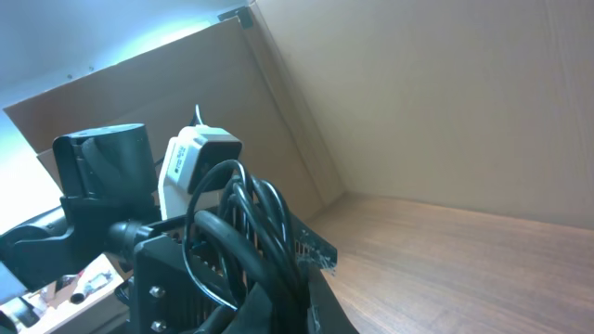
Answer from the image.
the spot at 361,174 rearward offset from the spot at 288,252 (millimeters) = 942
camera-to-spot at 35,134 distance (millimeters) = 796
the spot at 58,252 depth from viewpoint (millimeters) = 252
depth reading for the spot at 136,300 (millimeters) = 161
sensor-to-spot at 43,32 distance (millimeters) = 1750
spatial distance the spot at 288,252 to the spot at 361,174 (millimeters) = 970
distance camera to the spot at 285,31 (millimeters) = 952
